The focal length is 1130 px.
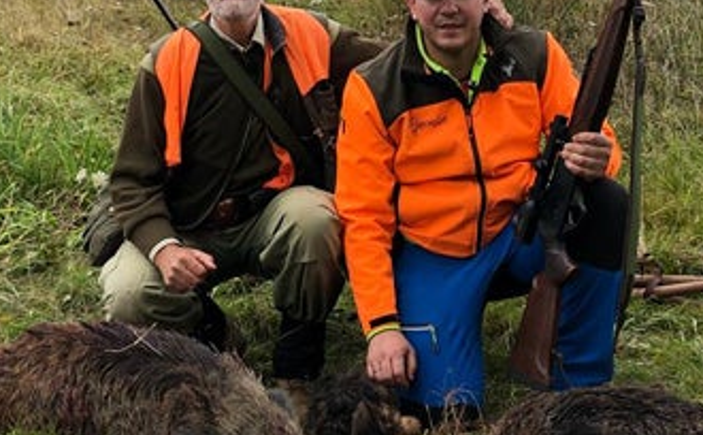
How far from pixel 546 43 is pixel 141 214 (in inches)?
70.1

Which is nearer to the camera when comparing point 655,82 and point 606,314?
point 606,314

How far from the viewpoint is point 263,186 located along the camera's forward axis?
16.4 feet

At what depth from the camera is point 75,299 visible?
567cm

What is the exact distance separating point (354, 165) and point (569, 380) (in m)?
1.20

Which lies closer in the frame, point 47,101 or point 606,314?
point 606,314

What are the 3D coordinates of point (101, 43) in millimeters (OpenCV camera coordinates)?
(-2057, -1429, 9652)

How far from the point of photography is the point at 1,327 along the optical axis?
5.14 m

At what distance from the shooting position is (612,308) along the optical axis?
4388 mm

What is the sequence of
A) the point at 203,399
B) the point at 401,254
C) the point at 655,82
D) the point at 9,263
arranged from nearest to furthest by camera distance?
1. the point at 203,399
2. the point at 401,254
3. the point at 9,263
4. the point at 655,82

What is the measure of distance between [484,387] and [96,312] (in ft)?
6.59

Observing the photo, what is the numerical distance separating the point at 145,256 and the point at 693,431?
234 cm

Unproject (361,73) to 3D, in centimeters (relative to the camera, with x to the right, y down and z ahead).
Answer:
(4, -57, 454)

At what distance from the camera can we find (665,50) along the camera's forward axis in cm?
748

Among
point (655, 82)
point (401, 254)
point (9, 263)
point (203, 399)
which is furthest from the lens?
point (655, 82)

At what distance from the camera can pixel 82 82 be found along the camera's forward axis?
8.81 m

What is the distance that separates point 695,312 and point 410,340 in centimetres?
140

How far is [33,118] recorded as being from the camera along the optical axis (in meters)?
7.49

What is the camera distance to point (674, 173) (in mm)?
6184

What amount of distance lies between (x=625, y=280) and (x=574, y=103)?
0.73 meters

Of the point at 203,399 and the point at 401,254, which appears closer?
the point at 203,399

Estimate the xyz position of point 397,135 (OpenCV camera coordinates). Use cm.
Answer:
(18, -32, 444)

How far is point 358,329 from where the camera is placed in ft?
17.9
